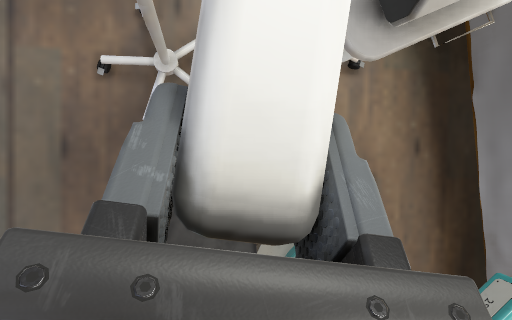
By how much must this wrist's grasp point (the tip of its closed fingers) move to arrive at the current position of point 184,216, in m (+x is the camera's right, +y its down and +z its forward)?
(-0.015, 0.023, -0.038)

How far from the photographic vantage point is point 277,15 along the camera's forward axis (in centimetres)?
9.2

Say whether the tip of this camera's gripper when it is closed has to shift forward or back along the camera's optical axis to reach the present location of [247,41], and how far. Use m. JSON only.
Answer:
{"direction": "back", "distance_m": 0.040}

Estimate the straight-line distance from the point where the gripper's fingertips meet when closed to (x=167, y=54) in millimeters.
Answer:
1030

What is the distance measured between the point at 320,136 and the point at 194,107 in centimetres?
3.5

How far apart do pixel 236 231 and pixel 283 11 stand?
60mm

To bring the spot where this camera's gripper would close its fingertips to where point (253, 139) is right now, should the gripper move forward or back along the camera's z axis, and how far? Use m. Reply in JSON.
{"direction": "back", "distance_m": 0.040}

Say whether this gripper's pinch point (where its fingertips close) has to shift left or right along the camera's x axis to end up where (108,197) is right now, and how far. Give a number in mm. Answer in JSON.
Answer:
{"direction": "left", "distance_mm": 29}

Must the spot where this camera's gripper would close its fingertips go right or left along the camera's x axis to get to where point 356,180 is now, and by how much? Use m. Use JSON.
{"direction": "right", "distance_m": 0.033}

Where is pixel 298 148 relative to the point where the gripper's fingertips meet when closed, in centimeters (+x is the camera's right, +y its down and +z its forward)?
(1.6, 0.5, -3.8)

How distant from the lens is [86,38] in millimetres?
1218

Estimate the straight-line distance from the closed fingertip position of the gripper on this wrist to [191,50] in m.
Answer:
1.15

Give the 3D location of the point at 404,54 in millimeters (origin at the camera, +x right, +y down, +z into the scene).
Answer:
(607, -432, 1422)

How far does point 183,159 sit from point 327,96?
43mm

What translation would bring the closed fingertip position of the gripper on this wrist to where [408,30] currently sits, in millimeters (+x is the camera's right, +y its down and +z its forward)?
(259, -208, 450)

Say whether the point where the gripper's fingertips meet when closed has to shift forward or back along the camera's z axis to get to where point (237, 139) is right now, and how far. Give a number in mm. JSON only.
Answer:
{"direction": "back", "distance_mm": 40}

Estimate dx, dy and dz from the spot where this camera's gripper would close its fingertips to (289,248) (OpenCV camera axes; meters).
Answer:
(0.131, 0.343, 1.184)

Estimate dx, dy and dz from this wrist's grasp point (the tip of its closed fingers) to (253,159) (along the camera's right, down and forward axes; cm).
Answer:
(0.4, 0.8, -4.0)

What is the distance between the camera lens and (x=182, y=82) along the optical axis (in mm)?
1277

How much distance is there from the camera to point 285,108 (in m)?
0.09
